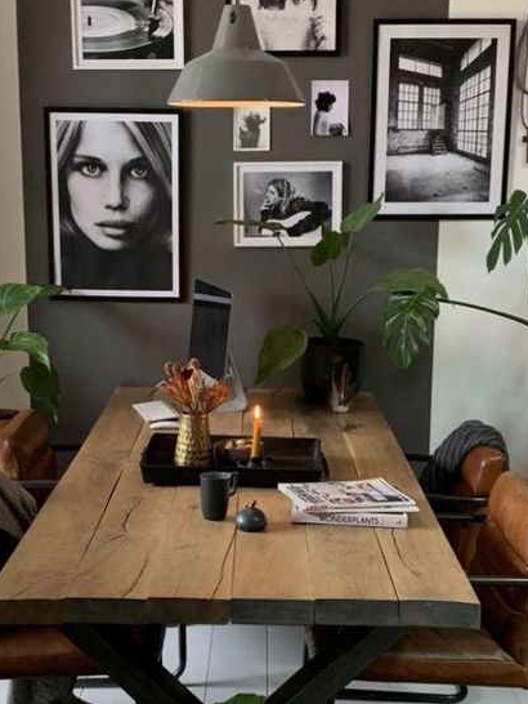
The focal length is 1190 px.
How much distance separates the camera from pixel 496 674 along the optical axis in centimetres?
271

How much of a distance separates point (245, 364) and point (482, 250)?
0.97 m

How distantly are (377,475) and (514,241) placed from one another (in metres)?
1.23

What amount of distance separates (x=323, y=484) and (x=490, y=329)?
5.58 ft

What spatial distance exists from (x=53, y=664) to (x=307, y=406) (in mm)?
1602

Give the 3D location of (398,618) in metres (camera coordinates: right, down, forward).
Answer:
(0.26, 0.51, 2.26)

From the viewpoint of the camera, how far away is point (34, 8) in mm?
4311

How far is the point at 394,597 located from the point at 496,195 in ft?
7.93

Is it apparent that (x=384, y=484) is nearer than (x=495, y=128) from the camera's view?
Yes

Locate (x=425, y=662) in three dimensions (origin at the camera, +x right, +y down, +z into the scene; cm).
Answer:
(37, 72, 271)

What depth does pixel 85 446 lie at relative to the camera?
3.43 metres

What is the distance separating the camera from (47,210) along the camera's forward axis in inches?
173

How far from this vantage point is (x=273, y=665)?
381cm

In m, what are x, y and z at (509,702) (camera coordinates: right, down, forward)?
(0.75, 1.06, 3.56)

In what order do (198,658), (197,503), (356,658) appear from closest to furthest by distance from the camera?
(356,658), (197,503), (198,658)

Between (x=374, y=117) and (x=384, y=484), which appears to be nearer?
(x=384, y=484)

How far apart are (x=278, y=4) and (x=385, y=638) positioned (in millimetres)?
2620

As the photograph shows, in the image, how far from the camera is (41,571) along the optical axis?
7.87ft

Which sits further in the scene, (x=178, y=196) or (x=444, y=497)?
(x=178, y=196)

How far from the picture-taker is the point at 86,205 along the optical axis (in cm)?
440

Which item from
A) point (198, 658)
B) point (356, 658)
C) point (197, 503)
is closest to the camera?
point (356, 658)

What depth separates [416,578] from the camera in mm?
2369

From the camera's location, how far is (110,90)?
171 inches
